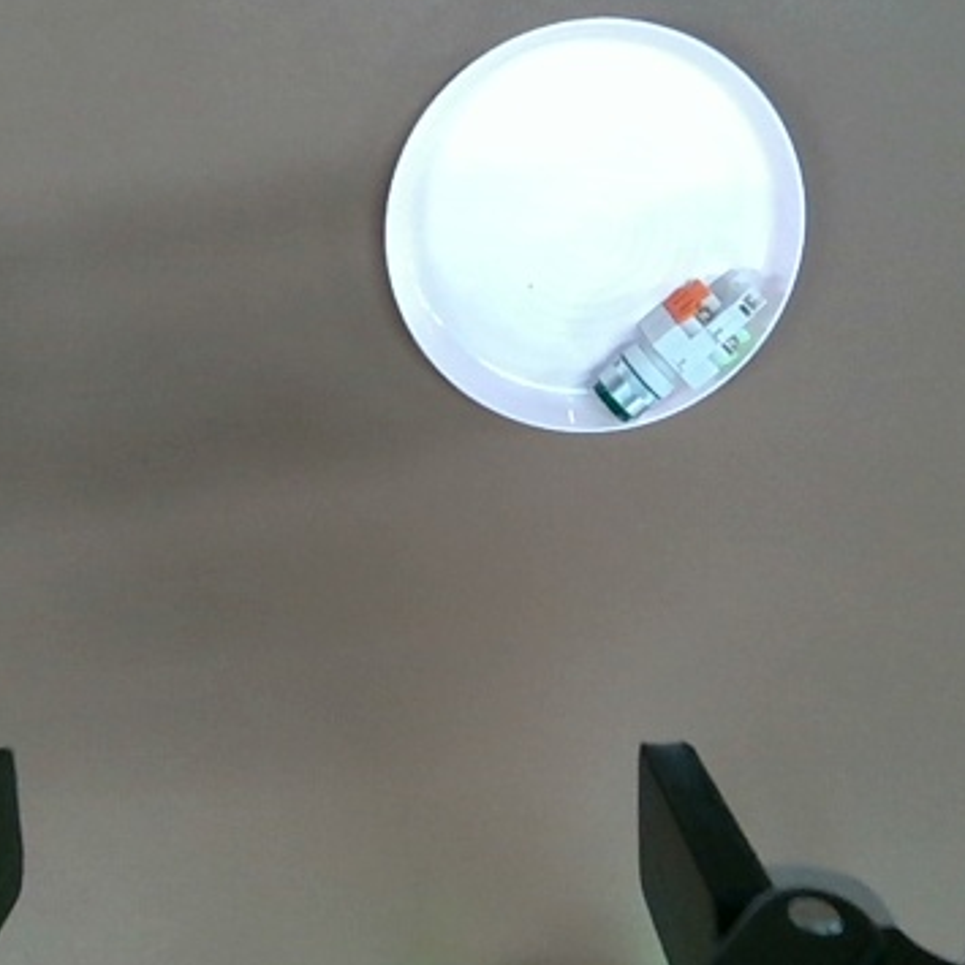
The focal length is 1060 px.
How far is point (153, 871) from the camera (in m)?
0.609
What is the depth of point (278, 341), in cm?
50.5
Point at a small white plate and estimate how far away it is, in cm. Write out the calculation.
Location: (599, 164)
Opposite edges: (387, 225), (803, 225)
Size in pixels = 803 − 387 = 416 px
Physical size ≈ 18.5 cm
Distance from the camera = focal length × physical size / size in pixels = 1060 × 18.5 / 416 = 47.1 cm
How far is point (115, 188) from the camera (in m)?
0.486
